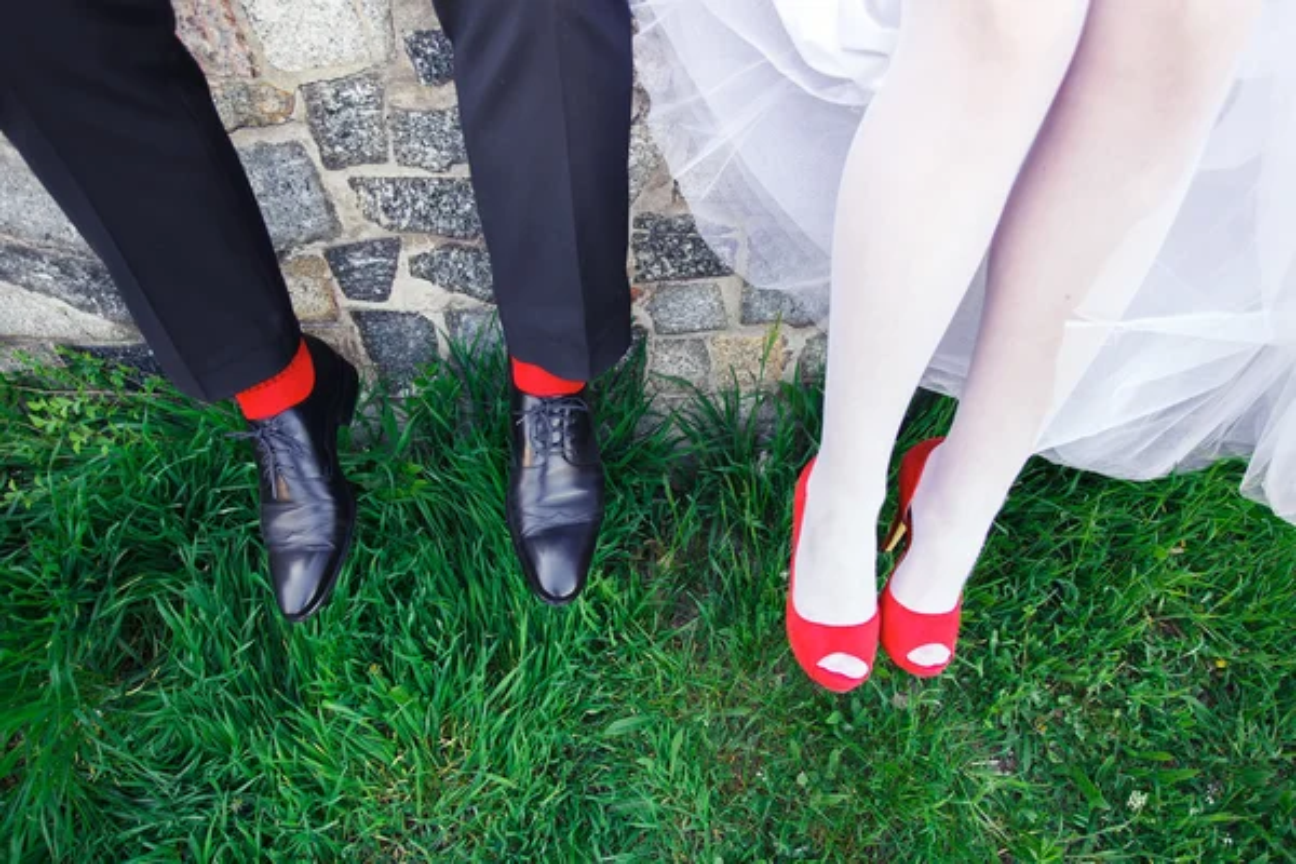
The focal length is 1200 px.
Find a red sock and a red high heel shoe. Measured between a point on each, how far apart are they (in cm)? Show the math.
Red sock: pixel (281, 387), depth: about 113.6 cm
Red high heel shoe: pixel (826, 633), depth: about 105.7 cm
Offset across the image: about 55.0 cm
Depth offset = 113.6 - 105.7 = 7.9 cm
Total distance = sqrt(offset across the image^2 + depth offset^2) = sqrt(55.0^2 + 7.9^2) = 55.6 cm
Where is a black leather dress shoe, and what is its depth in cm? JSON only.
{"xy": [307, 487], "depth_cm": 113.6}
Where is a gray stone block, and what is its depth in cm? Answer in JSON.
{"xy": [420, 204], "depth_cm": 117.8}
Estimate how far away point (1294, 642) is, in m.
1.18
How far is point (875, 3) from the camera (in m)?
0.92
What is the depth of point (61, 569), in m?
1.17
